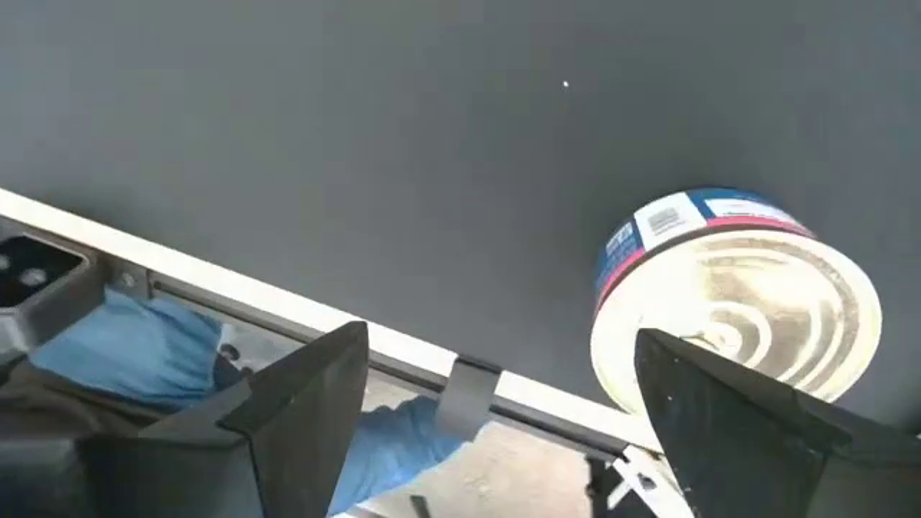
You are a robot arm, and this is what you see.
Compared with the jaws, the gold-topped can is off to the right.
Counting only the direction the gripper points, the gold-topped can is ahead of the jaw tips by 36 millimeters.
